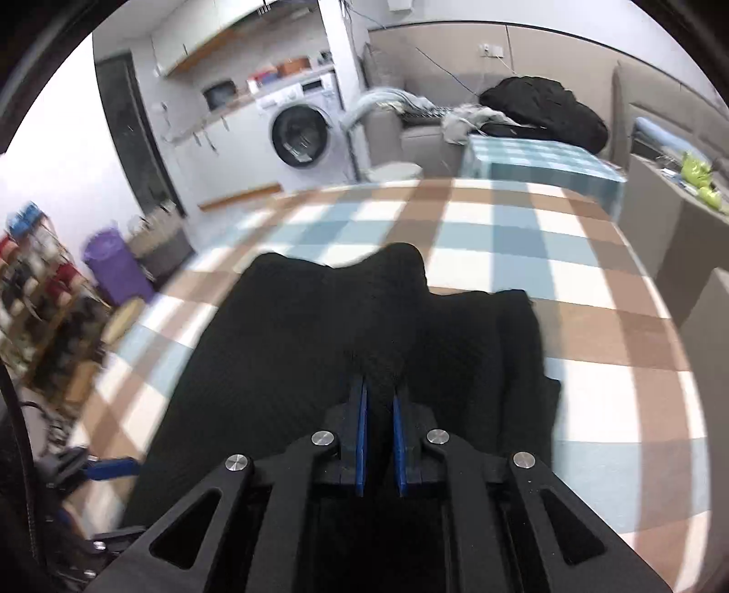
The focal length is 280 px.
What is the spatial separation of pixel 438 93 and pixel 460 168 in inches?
30.94

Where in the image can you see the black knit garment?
(319,328)

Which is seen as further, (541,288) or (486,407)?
(541,288)

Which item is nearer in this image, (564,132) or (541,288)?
(541,288)

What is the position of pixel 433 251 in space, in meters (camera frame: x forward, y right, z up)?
(0.300, 0.066, 0.071)

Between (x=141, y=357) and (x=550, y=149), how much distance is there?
1.443 metres

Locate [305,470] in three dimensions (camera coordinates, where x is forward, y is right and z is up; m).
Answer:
(0.060, -0.017, -0.039)

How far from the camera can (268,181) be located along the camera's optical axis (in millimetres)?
1966

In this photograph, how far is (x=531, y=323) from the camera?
0.178 metres

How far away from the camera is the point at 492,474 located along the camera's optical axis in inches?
2.40

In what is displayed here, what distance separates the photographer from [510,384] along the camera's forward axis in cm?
14.9

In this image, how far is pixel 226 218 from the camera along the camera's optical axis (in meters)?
2.017

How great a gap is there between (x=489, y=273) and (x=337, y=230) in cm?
21.2

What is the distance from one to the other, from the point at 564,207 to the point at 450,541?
18.30 inches

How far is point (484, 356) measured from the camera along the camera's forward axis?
0.527 ft

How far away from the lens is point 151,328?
296mm

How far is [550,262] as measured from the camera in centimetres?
25.9

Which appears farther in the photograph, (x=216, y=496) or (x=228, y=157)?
(x=228, y=157)
